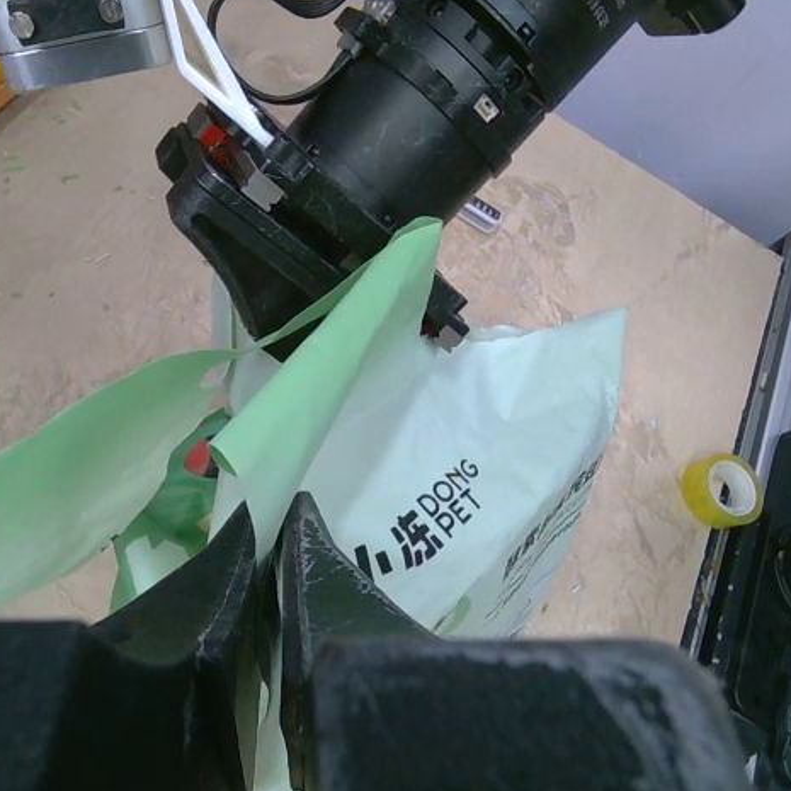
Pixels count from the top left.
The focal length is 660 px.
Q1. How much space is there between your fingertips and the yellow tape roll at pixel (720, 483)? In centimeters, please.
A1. 40 cm

